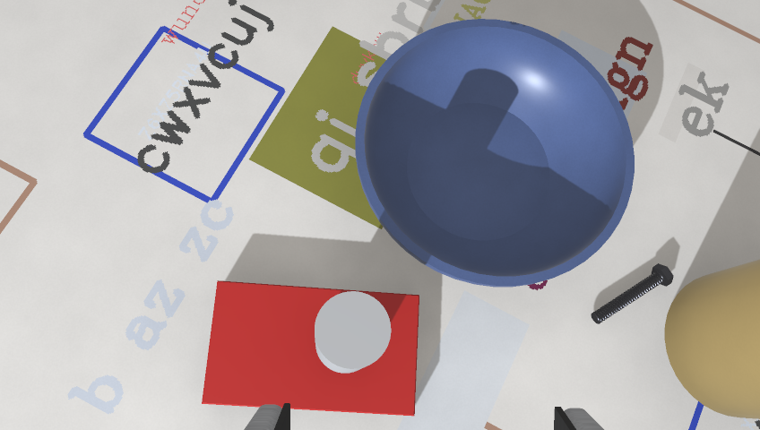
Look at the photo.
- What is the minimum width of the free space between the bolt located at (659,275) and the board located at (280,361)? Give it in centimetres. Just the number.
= 8
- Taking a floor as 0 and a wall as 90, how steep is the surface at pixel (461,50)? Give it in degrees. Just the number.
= 62
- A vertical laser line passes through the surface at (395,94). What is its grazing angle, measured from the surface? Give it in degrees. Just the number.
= 36
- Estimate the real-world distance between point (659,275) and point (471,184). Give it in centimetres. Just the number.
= 10
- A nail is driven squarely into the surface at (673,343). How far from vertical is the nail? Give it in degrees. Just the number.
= 90
